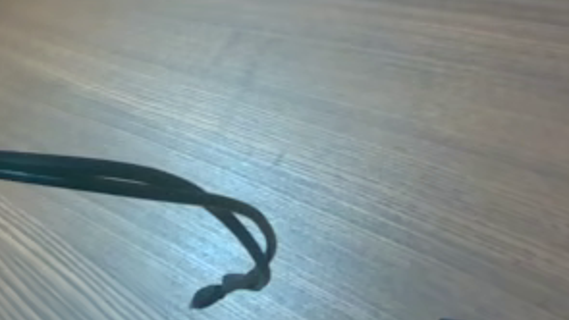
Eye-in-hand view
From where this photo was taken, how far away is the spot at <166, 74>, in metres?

0.526 m

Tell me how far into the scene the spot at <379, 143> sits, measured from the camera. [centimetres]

42.1 cm

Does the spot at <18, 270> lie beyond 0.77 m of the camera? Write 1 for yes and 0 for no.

0

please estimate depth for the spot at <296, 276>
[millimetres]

392 mm

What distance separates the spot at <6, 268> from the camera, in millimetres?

477 mm

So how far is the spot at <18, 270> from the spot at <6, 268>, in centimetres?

1.4 cm

